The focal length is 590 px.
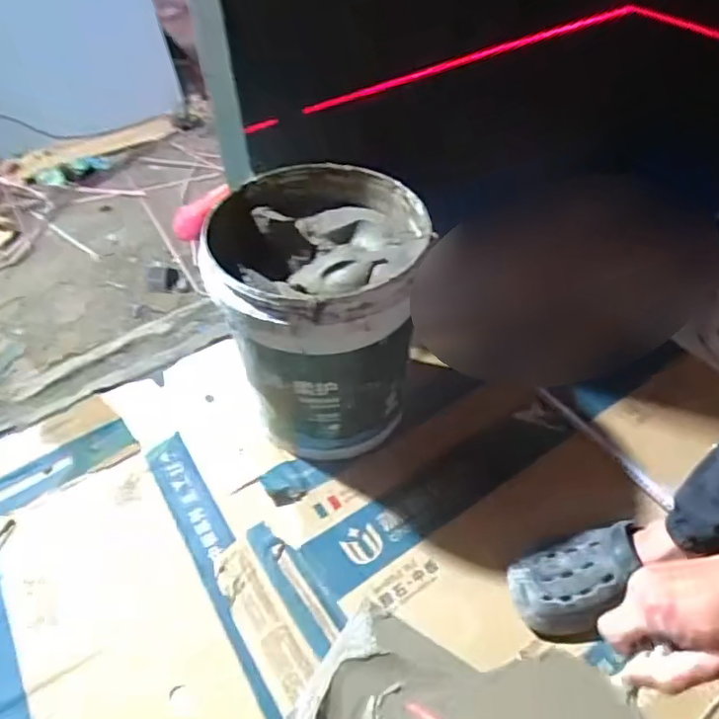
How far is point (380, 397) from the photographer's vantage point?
2.911 feet

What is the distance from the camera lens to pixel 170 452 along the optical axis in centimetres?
97.0

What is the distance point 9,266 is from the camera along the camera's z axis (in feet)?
4.434

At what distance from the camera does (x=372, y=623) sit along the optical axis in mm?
445

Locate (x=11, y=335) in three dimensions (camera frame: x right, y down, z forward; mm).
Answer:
(-714, -50, 1202)

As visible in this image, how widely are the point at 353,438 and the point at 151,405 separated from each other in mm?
377

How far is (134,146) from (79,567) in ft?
4.334

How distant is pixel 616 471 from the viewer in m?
0.922

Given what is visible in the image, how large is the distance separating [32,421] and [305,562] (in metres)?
0.569

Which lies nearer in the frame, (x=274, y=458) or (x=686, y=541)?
(x=686, y=541)

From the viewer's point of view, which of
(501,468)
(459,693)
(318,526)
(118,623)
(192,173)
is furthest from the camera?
(192,173)

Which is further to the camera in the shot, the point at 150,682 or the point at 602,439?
the point at 602,439

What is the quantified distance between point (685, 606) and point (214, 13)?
0.941 meters

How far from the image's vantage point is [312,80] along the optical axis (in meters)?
1.089

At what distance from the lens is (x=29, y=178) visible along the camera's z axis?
5.225ft

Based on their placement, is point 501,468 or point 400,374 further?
point 501,468

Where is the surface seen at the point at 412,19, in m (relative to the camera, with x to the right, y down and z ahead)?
(0.086, -0.553, 0.953)

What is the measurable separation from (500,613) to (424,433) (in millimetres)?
307

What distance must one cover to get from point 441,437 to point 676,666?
578 mm

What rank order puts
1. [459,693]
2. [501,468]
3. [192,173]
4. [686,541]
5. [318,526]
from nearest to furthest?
[459,693] → [686,541] → [318,526] → [501,468] → [192,173]

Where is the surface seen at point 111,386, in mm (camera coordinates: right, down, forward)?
(-456, 50, 1076)

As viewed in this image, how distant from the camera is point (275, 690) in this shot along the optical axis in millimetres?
721

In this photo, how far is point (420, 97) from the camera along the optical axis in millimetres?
1157
